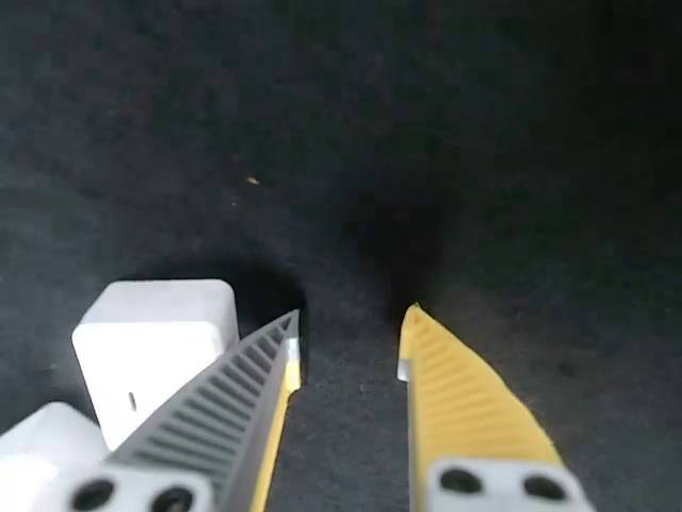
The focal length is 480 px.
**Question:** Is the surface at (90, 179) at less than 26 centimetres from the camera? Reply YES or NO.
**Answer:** YES

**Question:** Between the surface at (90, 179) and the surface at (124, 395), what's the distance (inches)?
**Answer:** About 2.4 inches, straight-line.

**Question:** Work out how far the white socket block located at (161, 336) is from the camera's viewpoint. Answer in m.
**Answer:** The white socket block located at (161, 336) sits about 0.130 metres away.

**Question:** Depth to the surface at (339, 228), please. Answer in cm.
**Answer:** Estimated at 13.3 centimetres.

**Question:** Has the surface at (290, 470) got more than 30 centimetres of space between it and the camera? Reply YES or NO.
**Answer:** NO

